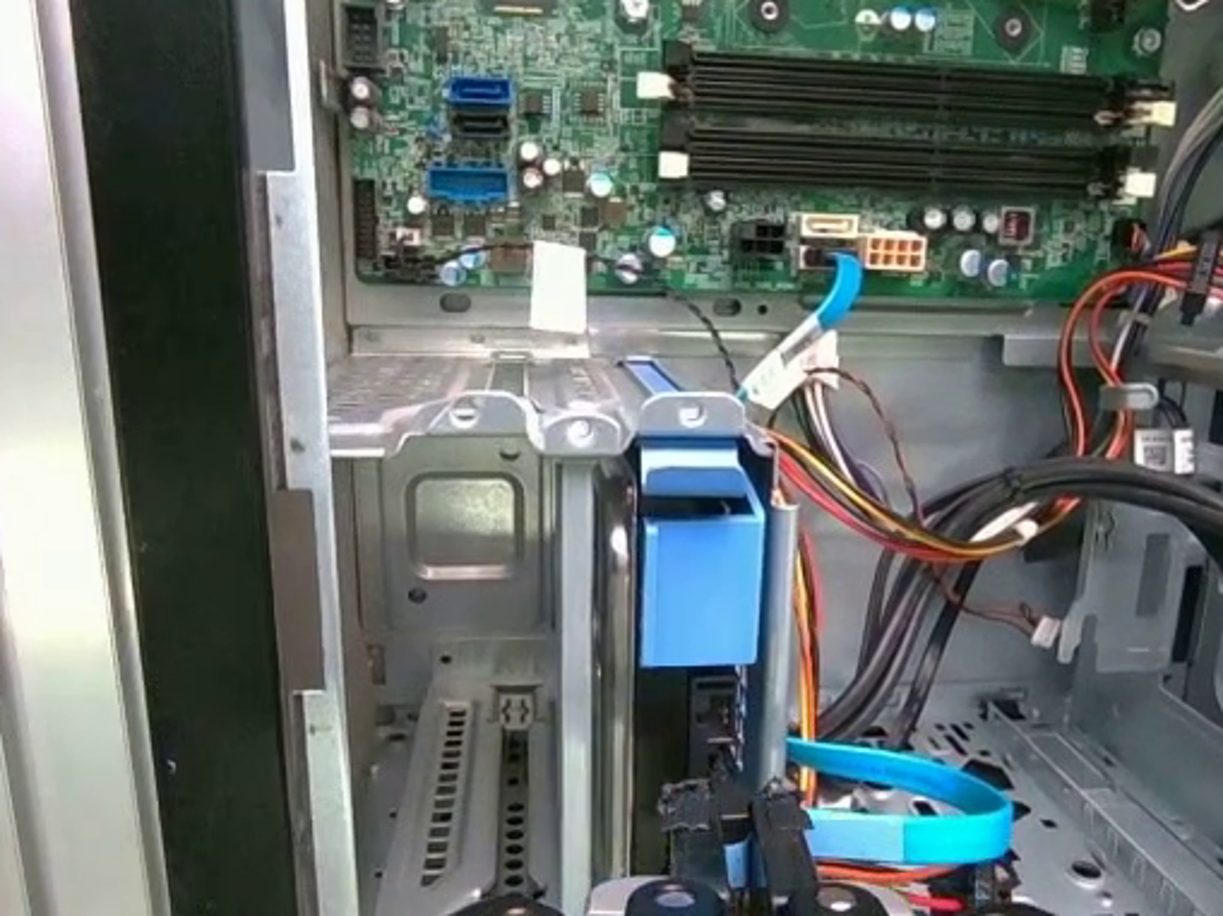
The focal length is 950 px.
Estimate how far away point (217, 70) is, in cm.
12.2
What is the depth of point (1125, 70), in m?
0.293
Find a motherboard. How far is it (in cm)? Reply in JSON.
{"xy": [719, 94], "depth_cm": 27.8}
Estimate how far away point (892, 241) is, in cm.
29.1
